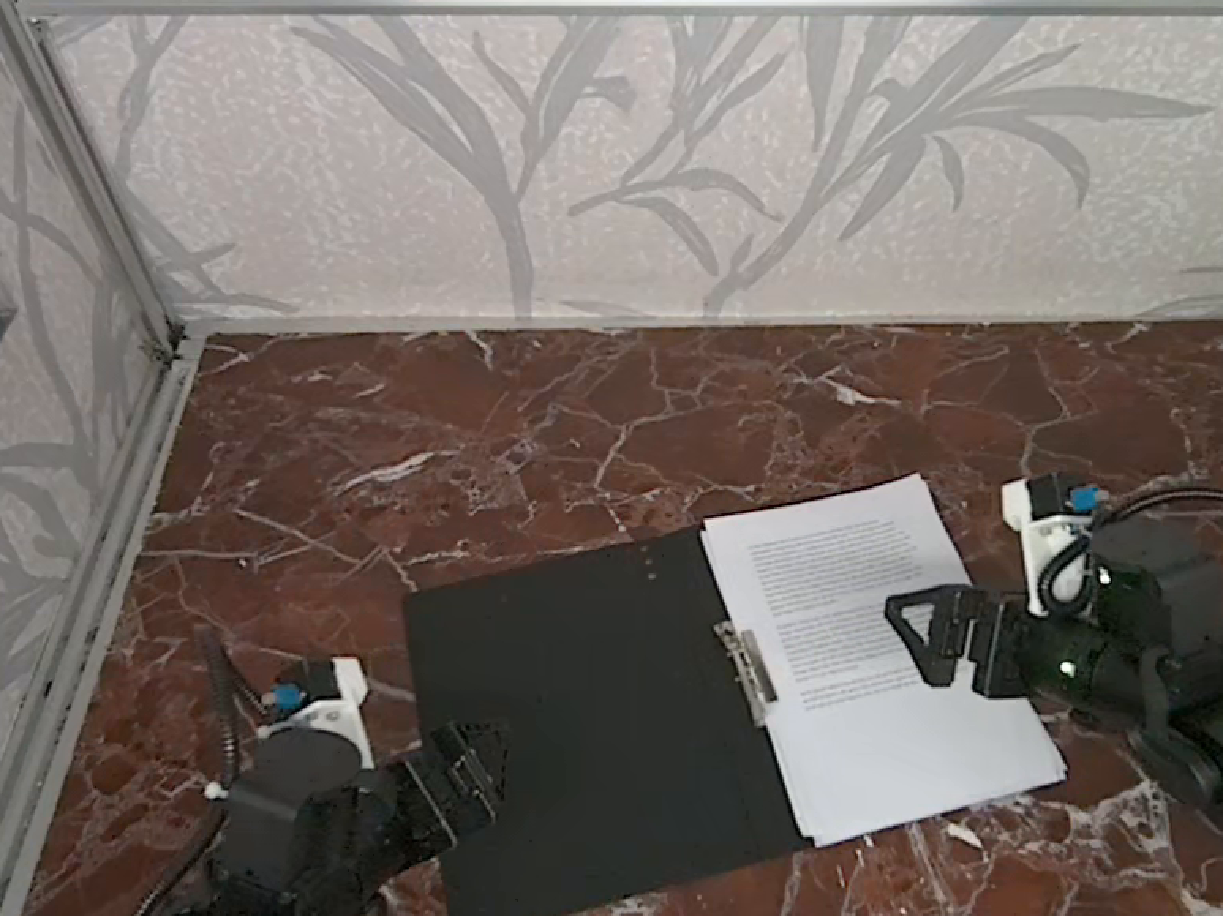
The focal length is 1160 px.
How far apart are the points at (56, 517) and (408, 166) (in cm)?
46.6
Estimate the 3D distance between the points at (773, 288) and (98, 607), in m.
0.727
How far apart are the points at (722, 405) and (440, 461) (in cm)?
28.7
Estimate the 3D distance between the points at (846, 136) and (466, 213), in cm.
38.1
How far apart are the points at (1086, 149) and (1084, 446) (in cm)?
28.8
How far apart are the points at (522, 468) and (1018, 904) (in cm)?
57.1
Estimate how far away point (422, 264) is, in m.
1.218
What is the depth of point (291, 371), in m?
1.201
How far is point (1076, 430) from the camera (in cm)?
116.1
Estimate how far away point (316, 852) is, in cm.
62.5
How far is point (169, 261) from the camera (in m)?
1.207
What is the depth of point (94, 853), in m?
0.884
